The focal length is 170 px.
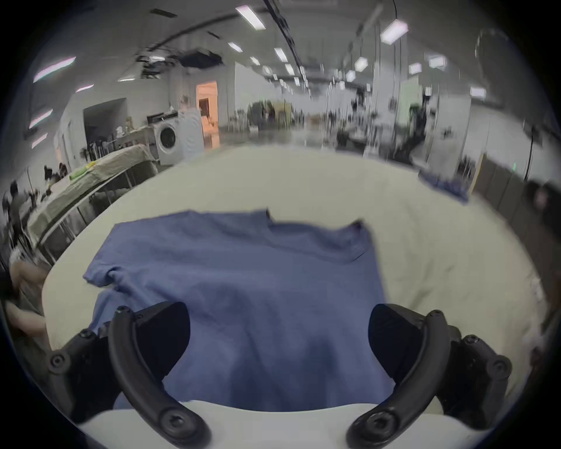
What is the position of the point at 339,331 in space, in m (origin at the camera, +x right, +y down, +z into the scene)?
(0.057, 0.105, 0.135)

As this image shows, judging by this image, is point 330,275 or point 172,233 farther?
point 172,233

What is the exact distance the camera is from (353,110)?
3.03m

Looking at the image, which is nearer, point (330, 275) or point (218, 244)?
point (330, 275)

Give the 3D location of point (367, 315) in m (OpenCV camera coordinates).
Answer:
(0.094, 0.097, 0.146)

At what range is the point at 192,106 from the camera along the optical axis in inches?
205.10

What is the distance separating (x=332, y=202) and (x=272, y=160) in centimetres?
36.9

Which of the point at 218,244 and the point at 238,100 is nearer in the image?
the point at 218,244

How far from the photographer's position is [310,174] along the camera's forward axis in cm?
49.6

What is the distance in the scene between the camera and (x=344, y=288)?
0.587ft

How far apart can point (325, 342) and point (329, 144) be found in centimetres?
432.7

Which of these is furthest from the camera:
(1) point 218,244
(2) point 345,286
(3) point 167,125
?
(3) point 167,125

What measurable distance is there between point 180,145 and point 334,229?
8.299 ft

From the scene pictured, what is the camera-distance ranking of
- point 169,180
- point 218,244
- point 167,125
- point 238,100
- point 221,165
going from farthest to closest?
point 238,100 > point 167,125 > point 221,165 > point 169,180 > point 218,244

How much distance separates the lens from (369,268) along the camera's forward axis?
0.20 meters

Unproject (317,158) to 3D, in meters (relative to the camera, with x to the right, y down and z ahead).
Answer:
(0.157, -0.285, 0.665)

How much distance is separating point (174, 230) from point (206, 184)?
20.2cm

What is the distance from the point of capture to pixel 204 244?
0.767 ft

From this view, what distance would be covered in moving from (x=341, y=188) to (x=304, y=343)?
38.4cm

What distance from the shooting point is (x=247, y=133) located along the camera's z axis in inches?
197.53

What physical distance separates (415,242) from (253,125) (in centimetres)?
689.4

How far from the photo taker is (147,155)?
0.99m

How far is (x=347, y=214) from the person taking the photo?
1.028 feet
